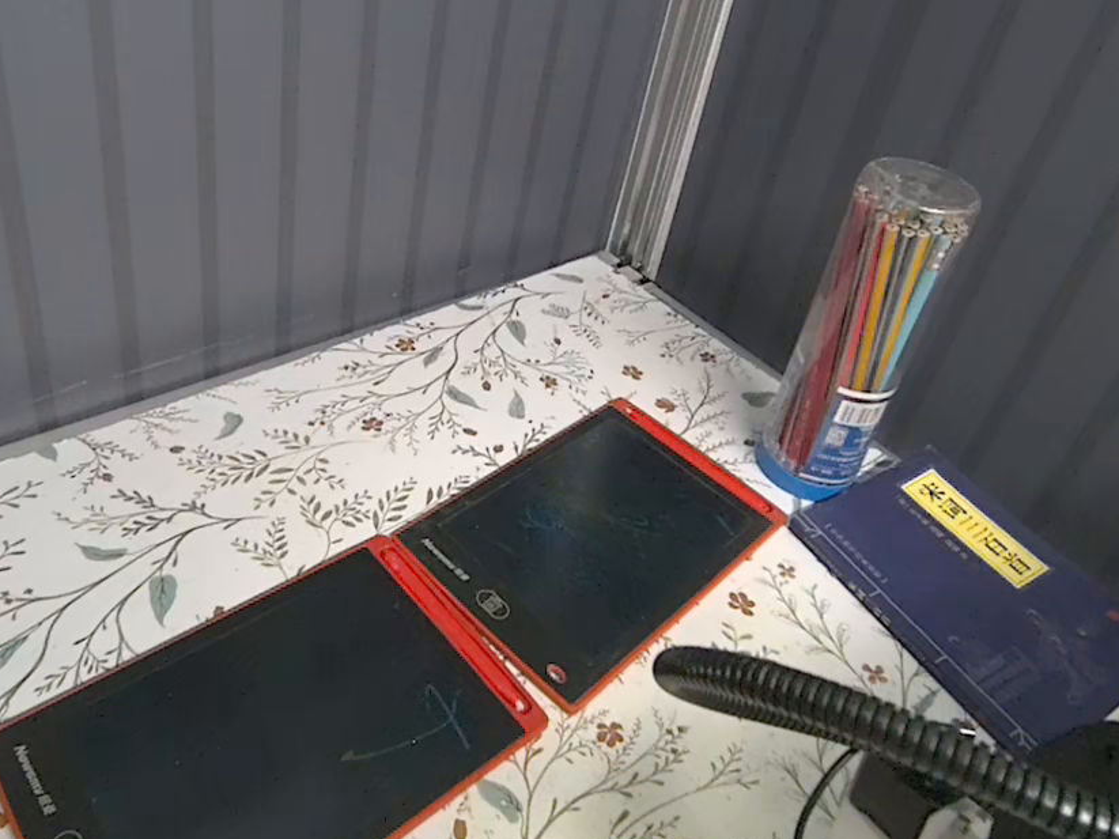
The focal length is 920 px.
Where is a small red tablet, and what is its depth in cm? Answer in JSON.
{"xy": [601, 533], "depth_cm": 55.3}
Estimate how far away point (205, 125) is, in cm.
54.3
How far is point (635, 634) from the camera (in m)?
0.50
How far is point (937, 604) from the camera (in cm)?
54.0
